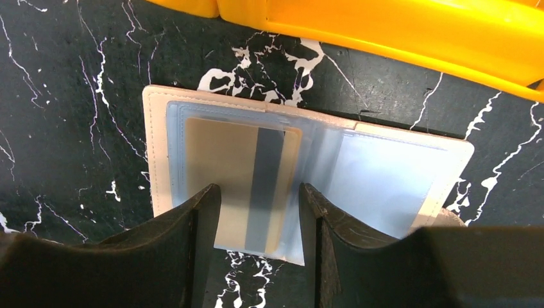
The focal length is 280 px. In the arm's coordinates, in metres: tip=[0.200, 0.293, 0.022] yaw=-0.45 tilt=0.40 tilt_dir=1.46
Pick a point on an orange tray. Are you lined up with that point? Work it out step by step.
Orange tray: at (473, 38)
Going straight down, the gripper lands at: (259, 183)
Offset right in the image ≈ 0.067 m
Offset up in the image ≈ 0.079 m
Image right, in the arm's axes = (cos(yaw), sin(yaw)) = (cos(-0.45), sin(-0.45)) = (0.900, -0.435)
Image up, in the arm's axes = (-sin(yaw), cos(yaw)) = (0.435, 0.900)
Move = offset right * image right + offset up * image up = 0.067 * (0.900, -0.435) + 0.079 * (0.435, 0.900) = (0.095, 0.042) m
Target = tip + move = (0.200, 0.293) + (0.095, 0.042) = (0.295, 0.335) m
Distance to move = sqrt(0.095^2 + 0.042^2) = 0.104 m
Lined up (within 0.02 m)? 0.104 >= 0.02, so no
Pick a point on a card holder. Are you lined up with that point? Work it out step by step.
Card holder: at (257, 147)
Going straight down, the gripper lands at: (259, 183)
Offset right in the image ≈ -0.001 m
Offset up in the image ≈ 0.022 m
Image right, in the arm's axes = (cos(yaw), sin(yaw)) = (cos(-0.45), sin(-0.45)) = (0.900, -0.435)
Image up, in the arm's axes = (-sin(yaw), cos(yaw)) = (0.435, 0.900)
Move = offset right * image right + offset up * image up = -0.001 * (0.900, -0.435) + 0.022 * (0.435, 0.900) = (0.009, 0.020) m
Target = tip + move = (0.200, 0.293) + (0.009, 0.020) = (0.209, 0.313) m
Distance to move = sqrt(0.009^2 + 0.020^2) = 0.022 m
Lined up (within 0.02 m)? 0.022 >= 0.02, so no
